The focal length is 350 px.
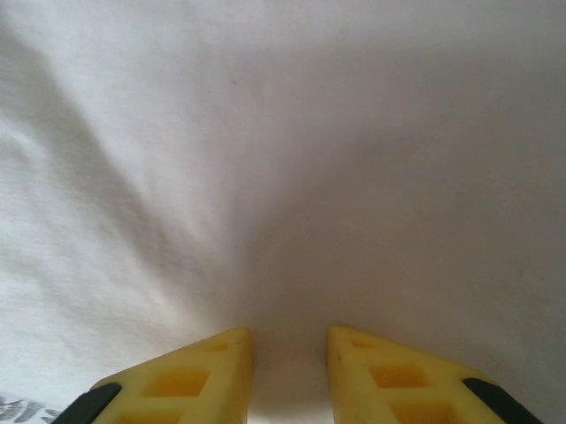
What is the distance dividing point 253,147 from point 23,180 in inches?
2.74

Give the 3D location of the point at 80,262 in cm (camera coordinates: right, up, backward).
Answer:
(-6.3, -1.6, -10.5)

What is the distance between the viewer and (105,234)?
10.3 cm

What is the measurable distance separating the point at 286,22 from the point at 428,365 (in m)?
0.087

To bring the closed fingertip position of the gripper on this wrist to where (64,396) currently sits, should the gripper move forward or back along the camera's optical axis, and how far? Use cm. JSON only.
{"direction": "forward", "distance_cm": 1.9}

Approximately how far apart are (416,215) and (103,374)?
10.7cm

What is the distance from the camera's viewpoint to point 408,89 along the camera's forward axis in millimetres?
86

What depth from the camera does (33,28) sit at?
0.311 ft

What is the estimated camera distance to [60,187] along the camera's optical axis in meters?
0.101

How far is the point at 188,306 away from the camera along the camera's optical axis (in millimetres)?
103

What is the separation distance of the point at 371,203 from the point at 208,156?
1.84 inches

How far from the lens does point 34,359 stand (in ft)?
0.359

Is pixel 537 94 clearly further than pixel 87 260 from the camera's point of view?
No

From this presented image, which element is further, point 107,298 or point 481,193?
point 107,298

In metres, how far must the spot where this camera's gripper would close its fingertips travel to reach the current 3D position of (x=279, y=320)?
0.007

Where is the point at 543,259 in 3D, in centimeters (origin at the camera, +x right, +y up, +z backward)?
(6.5, -1.2, -8.6)

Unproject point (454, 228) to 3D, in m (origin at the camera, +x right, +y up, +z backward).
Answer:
(0.044, -0.004, -0.089)

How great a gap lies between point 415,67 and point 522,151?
3.3 cm

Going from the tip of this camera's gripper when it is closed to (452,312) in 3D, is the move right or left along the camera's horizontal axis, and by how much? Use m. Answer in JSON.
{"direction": "right", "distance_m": 0.043}

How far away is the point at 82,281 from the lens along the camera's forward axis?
0.106 metres

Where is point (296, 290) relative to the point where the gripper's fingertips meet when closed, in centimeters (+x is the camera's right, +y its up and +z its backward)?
(0.2, 1.4, -0.4)

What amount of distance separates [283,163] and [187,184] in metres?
0.028

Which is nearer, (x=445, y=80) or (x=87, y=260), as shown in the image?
(x=445, y=80)

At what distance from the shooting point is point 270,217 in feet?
0.315

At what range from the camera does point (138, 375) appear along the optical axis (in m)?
0.066
